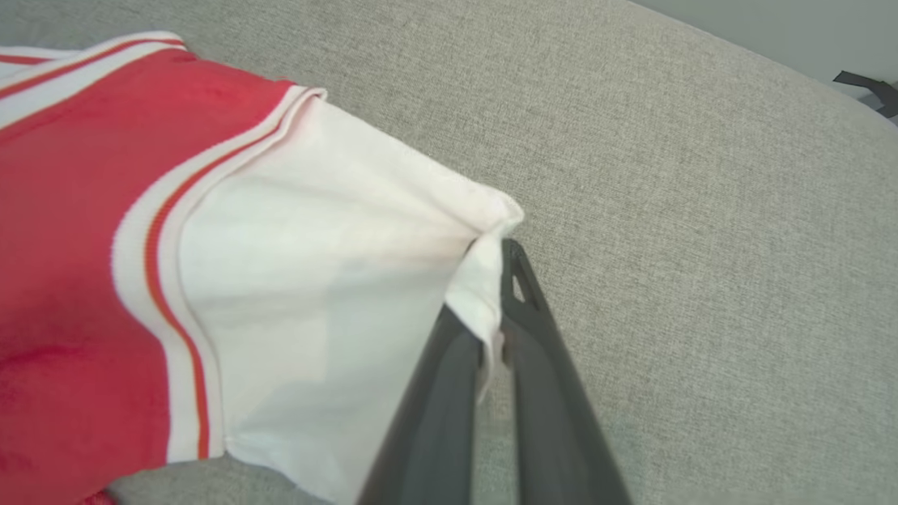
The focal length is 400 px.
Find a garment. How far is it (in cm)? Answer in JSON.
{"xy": [216, 239], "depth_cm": 13.8}
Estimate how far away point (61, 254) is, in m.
0.129
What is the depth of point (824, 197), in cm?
21.0
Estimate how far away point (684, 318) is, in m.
0.178
